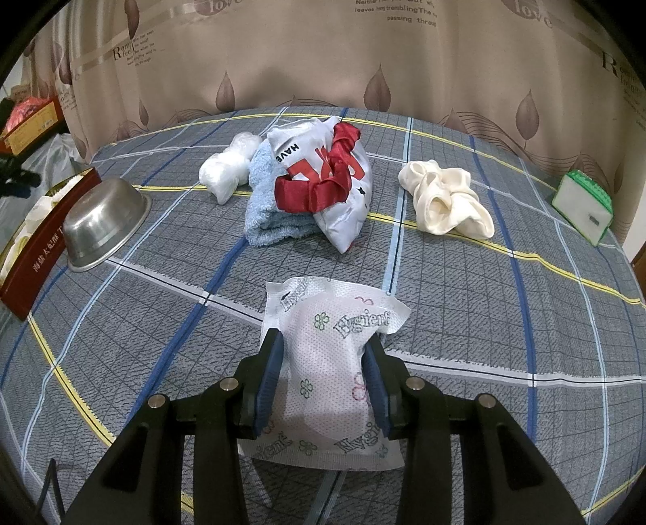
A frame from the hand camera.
the point at x=151, y=166 to the point at x=352, y=448 dist (centimeters)	41.0
shallower of the point at x=266, y=193 and the point at x=352, y=448	point at x=352, y=448
the point at x=155, y=345 camera depth (centimeters)	11.9
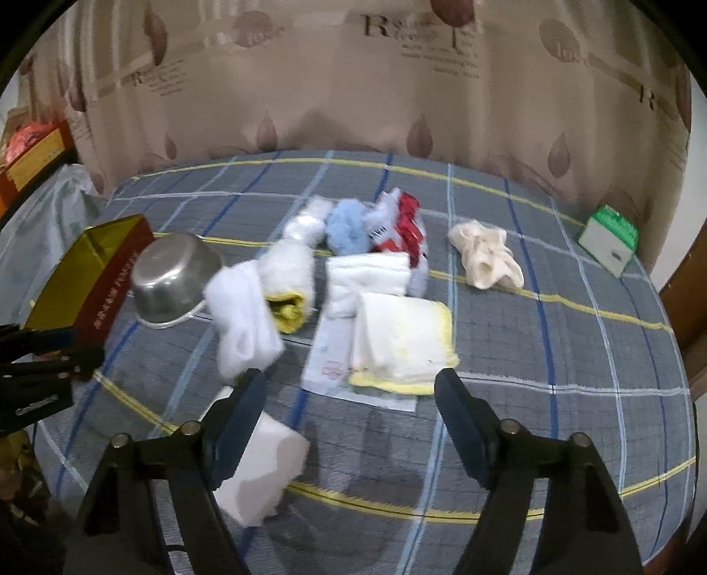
the point at x=273, y=330 to the point at x=254, y=358 dist (centimeters)	2.3
shallower of the point at x=254, y=358 and the point at x=171, y=143	point at x=254, y=358
the point at x=183, y=114 camera depth (centimeters)	40.8
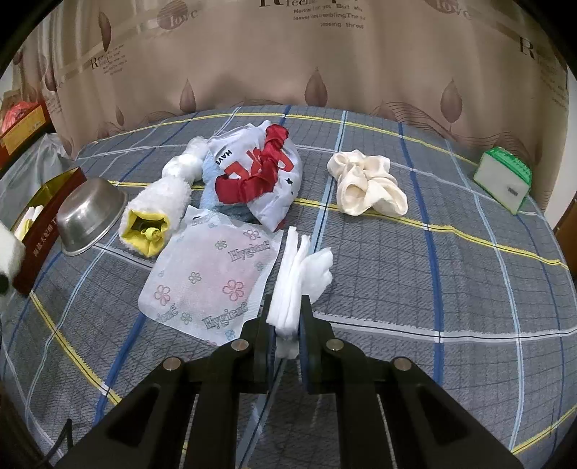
the point at x=337, y=104 to the point at x=151, y=331 dist (centimeters)	43.7
shallower of the point at x=151, y=331 and the point at x=175, y=203	point at x=151, y=331
the point at x=265, y=235 camera depth (centimeters)	17.5
